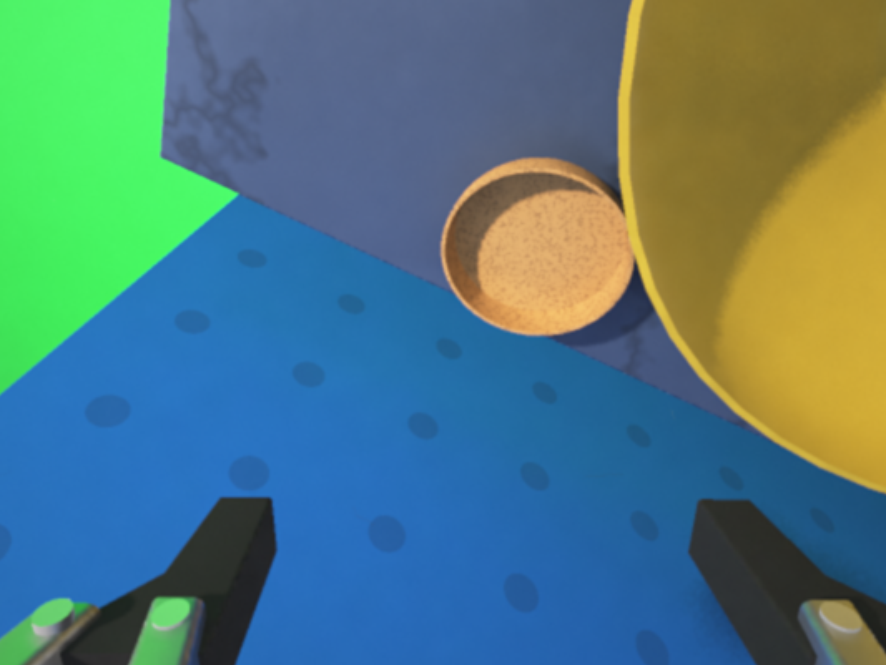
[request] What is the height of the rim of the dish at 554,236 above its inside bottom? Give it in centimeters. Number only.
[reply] 1.1
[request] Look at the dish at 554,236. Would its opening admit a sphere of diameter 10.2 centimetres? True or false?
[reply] False.
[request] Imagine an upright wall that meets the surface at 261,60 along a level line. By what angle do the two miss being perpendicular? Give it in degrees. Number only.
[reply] 0
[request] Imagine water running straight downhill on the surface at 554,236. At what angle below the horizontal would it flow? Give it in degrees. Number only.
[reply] 0
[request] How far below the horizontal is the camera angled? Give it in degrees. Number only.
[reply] 51
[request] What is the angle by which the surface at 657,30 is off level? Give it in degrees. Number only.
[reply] 62
